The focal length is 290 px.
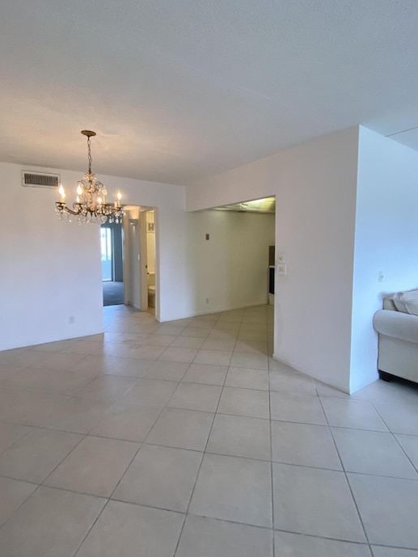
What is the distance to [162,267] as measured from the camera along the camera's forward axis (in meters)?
5.31

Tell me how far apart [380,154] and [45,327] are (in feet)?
15.5

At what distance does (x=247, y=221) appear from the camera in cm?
651

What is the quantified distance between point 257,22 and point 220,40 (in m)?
0.22

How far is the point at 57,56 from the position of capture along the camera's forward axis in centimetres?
159

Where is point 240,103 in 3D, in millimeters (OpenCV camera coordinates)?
(234, -1310, 2130)

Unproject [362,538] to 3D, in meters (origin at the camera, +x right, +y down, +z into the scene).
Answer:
(0.74, 1.25, 1.47)

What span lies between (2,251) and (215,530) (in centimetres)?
401

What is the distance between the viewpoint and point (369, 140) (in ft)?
8.75

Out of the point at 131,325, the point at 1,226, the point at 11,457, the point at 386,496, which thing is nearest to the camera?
the point at 386,496

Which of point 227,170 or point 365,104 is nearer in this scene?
point 365,104

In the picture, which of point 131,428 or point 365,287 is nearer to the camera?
point 131,428

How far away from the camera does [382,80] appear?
1.84 meters

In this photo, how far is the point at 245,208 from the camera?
5958 mm

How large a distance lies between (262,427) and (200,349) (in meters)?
1.78

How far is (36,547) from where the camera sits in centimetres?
144

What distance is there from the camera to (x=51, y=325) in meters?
4.34

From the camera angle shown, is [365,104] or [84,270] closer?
[365,104]

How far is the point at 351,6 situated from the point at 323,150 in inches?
66.2

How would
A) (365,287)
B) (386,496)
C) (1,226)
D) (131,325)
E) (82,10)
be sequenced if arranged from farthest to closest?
(131,325) > (1,226) > (365,287) > (386,496) > (82,10)

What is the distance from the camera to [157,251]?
5.25 m

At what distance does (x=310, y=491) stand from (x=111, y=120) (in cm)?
300

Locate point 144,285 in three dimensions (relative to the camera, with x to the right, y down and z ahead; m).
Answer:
(-1.39, 0.14, 6.28)
